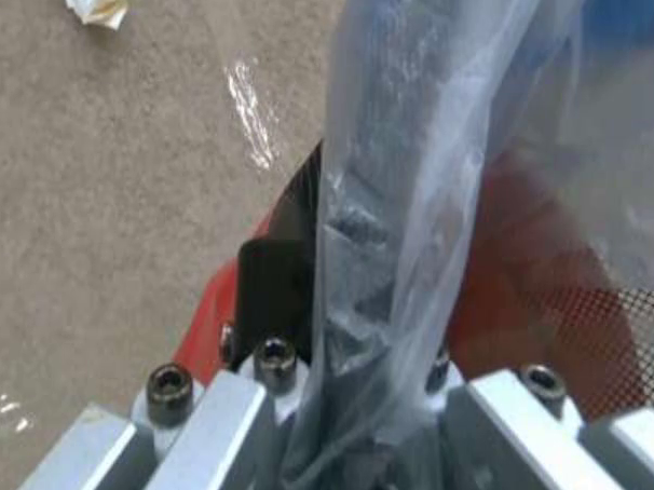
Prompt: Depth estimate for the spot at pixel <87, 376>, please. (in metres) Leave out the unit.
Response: 0.43

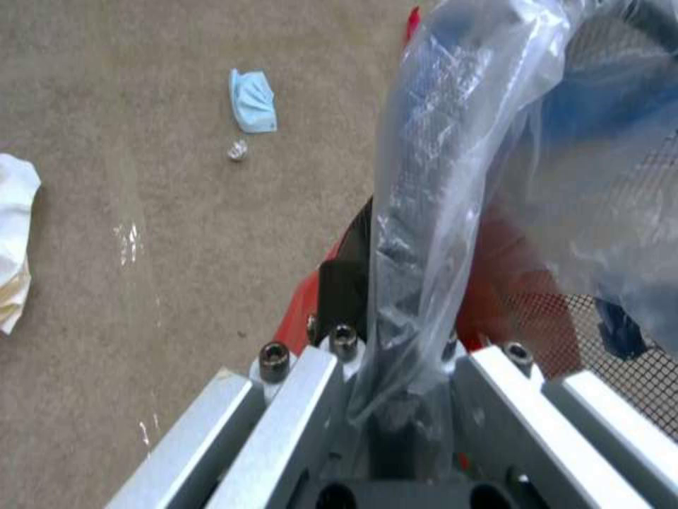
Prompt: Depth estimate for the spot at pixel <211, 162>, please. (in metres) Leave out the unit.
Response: 0.59

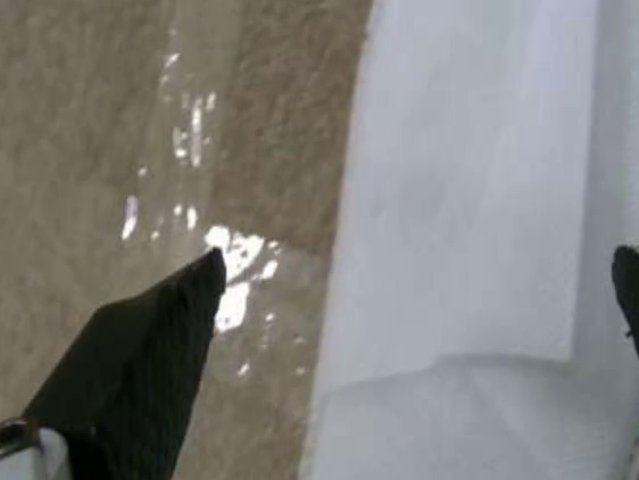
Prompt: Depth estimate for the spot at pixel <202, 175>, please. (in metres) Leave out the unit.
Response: 0.22

